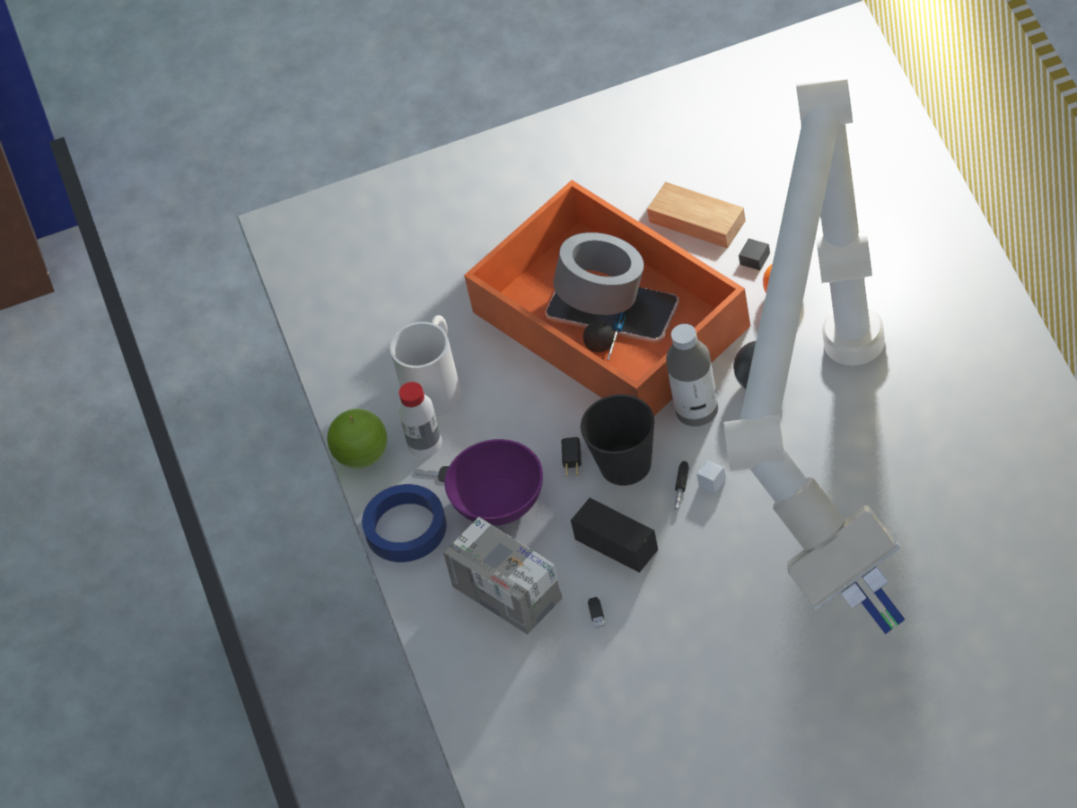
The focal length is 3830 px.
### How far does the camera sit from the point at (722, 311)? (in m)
4.75 m.

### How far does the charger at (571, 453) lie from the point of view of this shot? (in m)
4.71 m.

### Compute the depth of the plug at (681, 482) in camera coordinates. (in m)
4.67 m.

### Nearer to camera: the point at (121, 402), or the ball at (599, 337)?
The ball at (599, 337).

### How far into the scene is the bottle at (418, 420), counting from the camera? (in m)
4.71 m.

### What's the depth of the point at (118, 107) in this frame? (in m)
6.40 m.

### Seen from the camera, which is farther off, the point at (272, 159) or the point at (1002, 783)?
The point at (272, 159).

